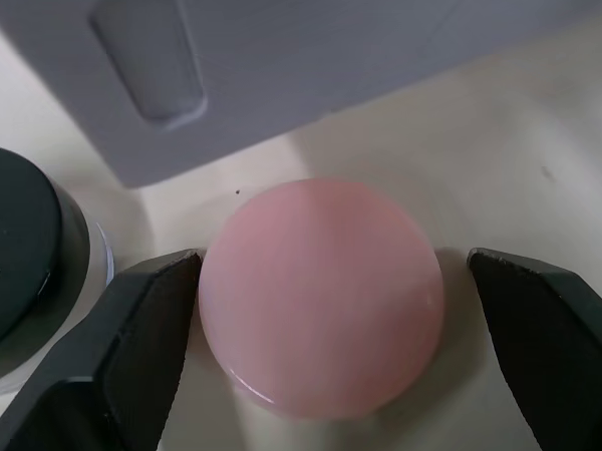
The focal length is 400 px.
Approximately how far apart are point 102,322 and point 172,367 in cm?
2.3

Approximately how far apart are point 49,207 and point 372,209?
68 millimetres

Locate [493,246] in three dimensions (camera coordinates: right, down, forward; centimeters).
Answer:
(5.0, 0.5, 10.3)

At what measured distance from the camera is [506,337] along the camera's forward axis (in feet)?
0.265

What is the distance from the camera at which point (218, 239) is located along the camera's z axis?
0.299 feet

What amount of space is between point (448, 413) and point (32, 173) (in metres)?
0.102

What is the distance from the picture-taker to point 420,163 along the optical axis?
11.4cm

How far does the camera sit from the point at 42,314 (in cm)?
7.2

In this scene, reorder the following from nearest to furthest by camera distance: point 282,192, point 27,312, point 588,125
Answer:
point 27,312 < point 282,192 < point 588,125

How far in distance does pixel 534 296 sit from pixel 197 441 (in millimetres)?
73

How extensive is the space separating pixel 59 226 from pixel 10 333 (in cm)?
2.1

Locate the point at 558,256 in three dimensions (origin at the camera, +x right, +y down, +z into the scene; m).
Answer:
(0.066, 0.008, 0.101)

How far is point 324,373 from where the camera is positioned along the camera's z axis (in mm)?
77

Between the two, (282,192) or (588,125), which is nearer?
(282,192)

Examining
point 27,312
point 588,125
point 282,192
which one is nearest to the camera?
point 27,312

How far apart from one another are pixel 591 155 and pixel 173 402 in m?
0.131

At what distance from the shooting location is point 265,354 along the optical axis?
0.079 m

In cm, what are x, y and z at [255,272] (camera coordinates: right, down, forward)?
(-1.0, 1.0, 8.6)

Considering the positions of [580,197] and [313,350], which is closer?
[313,350]

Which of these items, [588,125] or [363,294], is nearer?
[363,294]

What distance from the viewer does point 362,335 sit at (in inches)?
3.14

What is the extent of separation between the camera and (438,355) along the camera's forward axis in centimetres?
9.2

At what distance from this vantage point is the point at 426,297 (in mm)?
83
